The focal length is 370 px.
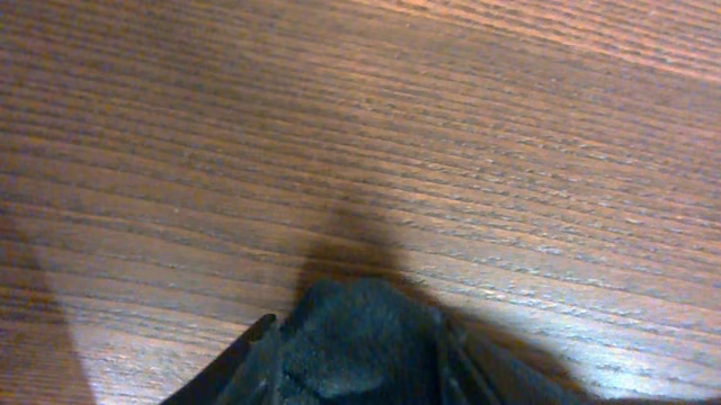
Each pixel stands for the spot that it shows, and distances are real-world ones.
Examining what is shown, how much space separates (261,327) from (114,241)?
0.177 ft

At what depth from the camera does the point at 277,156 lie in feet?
0.344

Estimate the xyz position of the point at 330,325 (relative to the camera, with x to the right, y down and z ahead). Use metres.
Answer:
(-0.008, 0.032, 0.097)

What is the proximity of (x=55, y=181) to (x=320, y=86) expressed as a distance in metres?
0.078

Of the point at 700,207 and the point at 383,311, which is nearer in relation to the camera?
the point at 383,311

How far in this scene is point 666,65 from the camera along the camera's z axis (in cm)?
11.2

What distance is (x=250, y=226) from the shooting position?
0.346 ft

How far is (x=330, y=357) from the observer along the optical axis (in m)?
0.097

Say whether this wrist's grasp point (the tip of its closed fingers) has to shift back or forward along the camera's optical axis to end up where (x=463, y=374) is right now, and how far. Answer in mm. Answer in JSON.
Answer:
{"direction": "back", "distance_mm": 23}

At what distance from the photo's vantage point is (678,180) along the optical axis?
4.53 inches

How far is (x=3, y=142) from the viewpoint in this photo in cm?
9.9

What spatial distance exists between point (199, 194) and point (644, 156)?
136 mm

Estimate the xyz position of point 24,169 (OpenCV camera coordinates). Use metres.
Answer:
(-0.093, -0.009, 0.100)

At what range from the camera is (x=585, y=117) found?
0.111 meters

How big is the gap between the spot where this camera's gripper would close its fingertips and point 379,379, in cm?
1.4

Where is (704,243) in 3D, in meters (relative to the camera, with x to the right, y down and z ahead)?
(0.111, 0.013, 0.117)

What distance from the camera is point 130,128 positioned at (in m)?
0.101

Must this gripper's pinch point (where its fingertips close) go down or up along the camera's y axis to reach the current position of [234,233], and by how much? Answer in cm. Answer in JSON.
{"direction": "up", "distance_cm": 2.5}

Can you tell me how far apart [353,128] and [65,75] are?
0.262 feet

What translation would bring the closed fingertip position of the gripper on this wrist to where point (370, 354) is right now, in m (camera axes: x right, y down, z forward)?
(0.003, 0.006, 0.001)

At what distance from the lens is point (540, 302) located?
0.114 meters

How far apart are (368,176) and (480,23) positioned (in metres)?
0.056

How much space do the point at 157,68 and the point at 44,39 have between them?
1.17 inches
